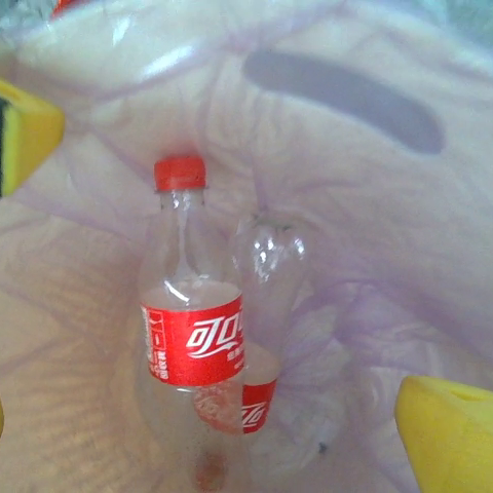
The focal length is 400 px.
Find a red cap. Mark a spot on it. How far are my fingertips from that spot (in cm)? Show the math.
Where the fingertips would meet: at (200, 398), depth ≈ 9.3 cm
Red cap: at (177, 172), depth ≈ 22.2 cm
Ahead = object depth - fingertip depth = 22.2 - 9.3 = 12.9 cm
Right of the fingertips ≈ -1.1 cm
Down from the fingertips ≈ -7.7 cm
Distance = sqrt(ahead^2 + right^2 + down^2) = sqrt(12.9^2 + (-1.1)^2 + (-7.7)^2) = 15.1 cm
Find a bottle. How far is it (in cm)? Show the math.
Location: (190, 297)
Edge pixels: (145, 326), (240, 323)
Size in pixels = sqrt((240 - 145)^2 + (326 - 323)^2) = 95 px
True size ≈ 5.6 cm
Distance = focal length * true size / size in pixels = 400 * 5.6 / 95 = 23.6 cm
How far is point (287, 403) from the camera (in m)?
0.371
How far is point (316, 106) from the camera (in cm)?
17.8
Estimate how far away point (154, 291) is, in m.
0.237
